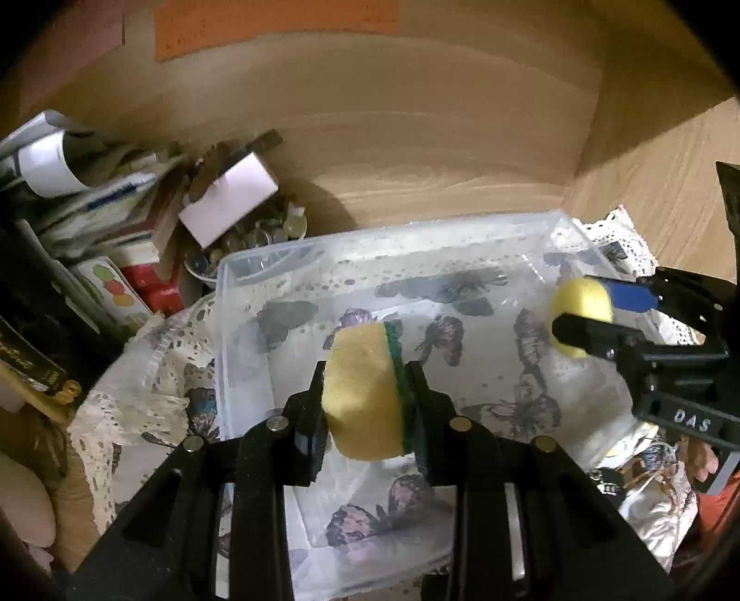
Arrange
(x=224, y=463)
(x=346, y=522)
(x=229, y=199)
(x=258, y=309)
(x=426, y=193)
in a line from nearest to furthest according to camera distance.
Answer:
1. (x=224, y=463)
2. (x=346, y=522)
3. (x=229, y=199)
4. (x=258, y=309)
5. (x=426, y=193)

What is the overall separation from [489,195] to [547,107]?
0.151m

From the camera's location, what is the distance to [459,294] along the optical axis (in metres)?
0.227

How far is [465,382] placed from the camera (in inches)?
7.03

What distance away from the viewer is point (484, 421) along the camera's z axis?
0.160 m

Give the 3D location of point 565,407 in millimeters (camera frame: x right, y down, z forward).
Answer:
(147, 81, 164)

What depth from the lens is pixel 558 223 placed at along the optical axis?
193 millimetres

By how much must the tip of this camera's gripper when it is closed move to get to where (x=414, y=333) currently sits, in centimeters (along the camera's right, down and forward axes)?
(3.2, -1.0, 7.2)

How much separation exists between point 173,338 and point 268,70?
21.2 centimetres

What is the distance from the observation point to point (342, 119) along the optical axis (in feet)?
0.716

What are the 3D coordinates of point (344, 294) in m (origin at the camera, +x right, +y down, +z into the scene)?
(-0.019, -0.003, 0.221)

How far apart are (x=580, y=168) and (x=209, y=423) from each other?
0.538 metres

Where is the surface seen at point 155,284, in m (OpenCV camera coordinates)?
(-0.150, -0.011, 0.157)

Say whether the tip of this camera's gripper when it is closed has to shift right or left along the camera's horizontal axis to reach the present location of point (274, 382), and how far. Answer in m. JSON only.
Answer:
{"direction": "left", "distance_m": 0.061}

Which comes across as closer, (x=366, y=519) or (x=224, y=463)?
(x=224, y=463)

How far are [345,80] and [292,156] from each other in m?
0.086

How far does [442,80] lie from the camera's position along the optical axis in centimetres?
20.6

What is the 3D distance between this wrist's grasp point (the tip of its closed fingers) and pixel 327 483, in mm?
73

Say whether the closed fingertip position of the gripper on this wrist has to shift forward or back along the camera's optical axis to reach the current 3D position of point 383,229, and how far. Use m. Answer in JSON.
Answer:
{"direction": "forward", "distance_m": 0.029}

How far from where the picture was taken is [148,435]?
0.127 meters

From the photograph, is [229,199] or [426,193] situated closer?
[229,199]

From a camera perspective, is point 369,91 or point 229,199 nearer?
point 229,199

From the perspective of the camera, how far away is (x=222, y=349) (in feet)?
0.350

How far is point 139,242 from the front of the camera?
0.133m

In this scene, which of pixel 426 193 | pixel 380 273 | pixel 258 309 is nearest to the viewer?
pixel 258 309

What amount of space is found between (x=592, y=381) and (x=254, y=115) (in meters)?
0.362

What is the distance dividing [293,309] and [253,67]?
203 mm
